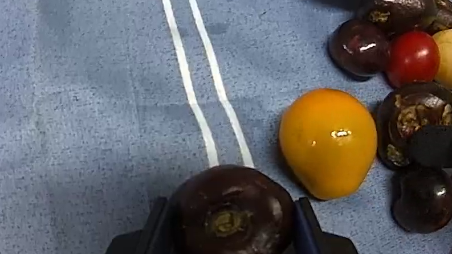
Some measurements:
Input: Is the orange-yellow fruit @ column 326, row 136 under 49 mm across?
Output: yes
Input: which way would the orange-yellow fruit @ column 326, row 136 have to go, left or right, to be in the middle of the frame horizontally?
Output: left
